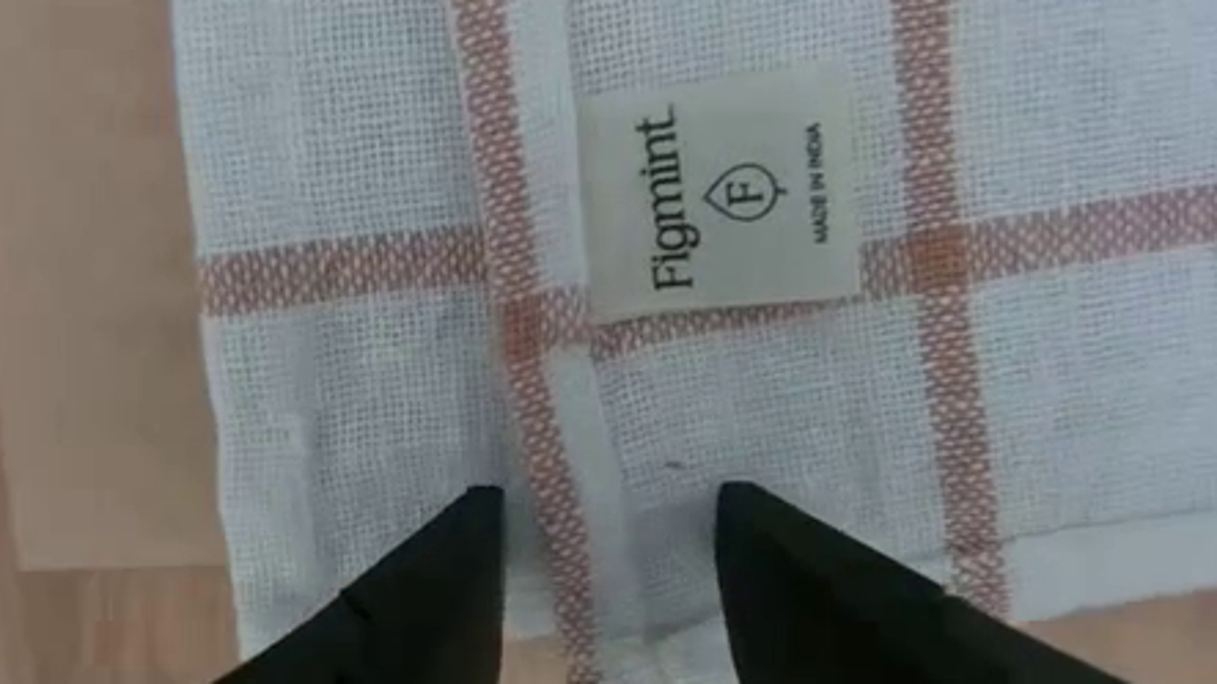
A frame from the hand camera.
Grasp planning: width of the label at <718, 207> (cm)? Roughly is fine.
3 cm
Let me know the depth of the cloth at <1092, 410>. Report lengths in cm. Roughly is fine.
11 cm
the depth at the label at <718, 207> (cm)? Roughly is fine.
11 cm
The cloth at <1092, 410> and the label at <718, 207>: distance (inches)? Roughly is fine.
2 in
